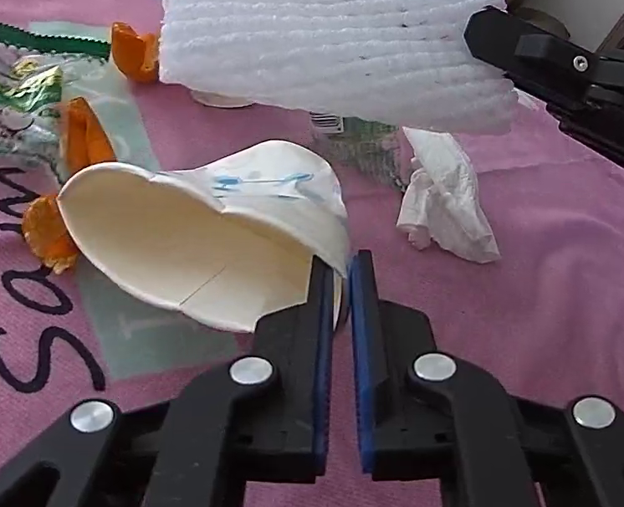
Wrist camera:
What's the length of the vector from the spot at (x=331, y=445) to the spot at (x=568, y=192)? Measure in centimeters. The distance separating the spot at (x=331, y=445) and the spot at (x=568, y=192) is roughly 30.4 cm.
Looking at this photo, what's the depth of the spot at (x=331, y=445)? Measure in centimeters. The spot at (x=331, y=445) sits 17.3 cm from the camera.
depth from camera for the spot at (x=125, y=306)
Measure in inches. From where the picture was taken, the spot at (x=125, y=306) is about 6.5 in away.
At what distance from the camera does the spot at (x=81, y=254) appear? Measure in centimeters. The spot at (x=81, y=254) sits 16.8 cm from the camera.
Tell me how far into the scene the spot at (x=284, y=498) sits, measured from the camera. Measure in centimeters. In this image, the depth of the spot at (x=284, y=498) is roughly 15.2 cm.
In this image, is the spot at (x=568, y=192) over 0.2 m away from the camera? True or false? true
